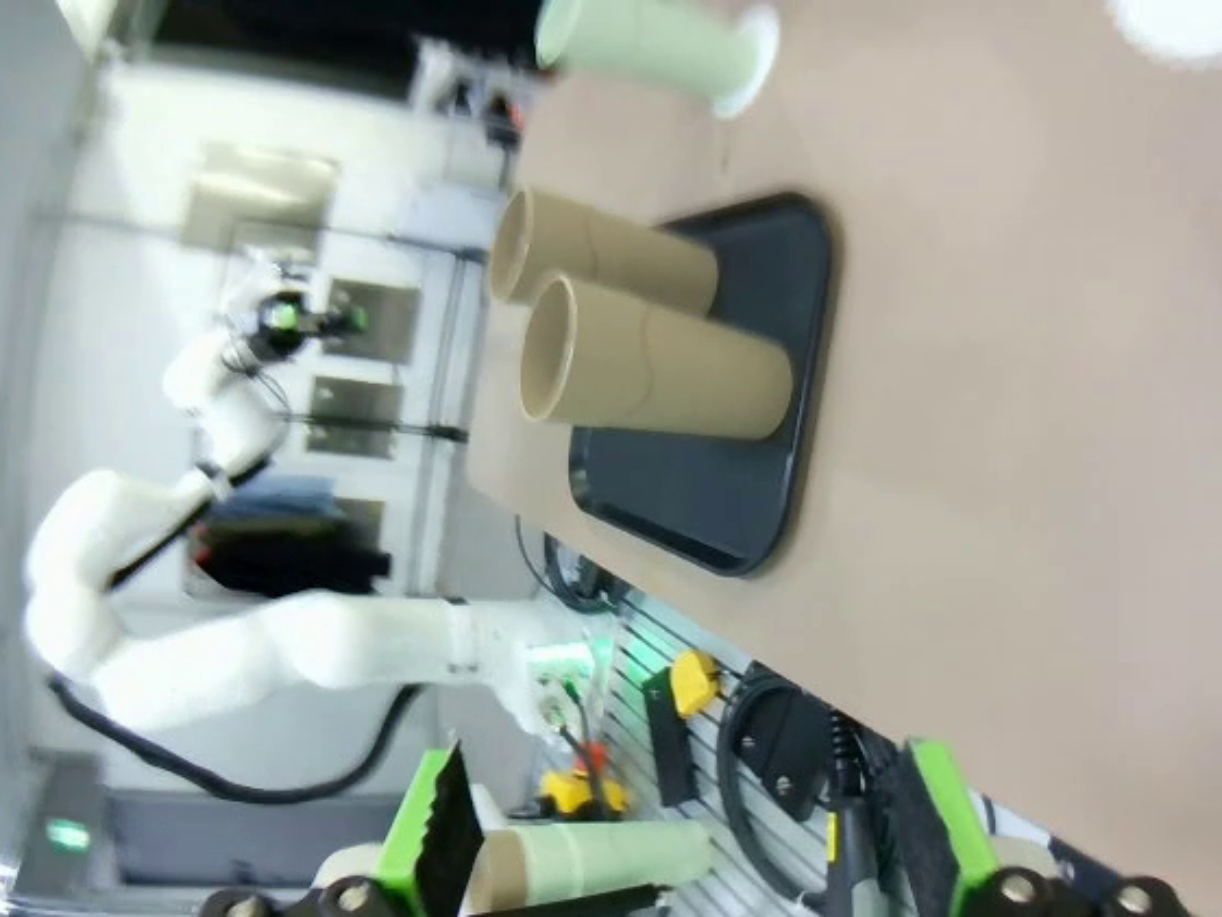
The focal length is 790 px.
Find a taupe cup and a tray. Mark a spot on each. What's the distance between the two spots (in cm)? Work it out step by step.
Taupe cup: at (550, 234), depth ≈ 49.2 cm
Tray: at (711, 499), depth ≈ 56.7 cm
Offset across the image ≈ 20.6 cm
Depth offset = 56.7 − 49.2 = 7.5 cm
Distance = √(offset across the image² + depth offset²) = √(20.6² + 7.5²) = 21.9 cm
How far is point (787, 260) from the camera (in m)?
0.501
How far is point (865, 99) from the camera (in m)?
0.439
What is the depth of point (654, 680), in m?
0.873
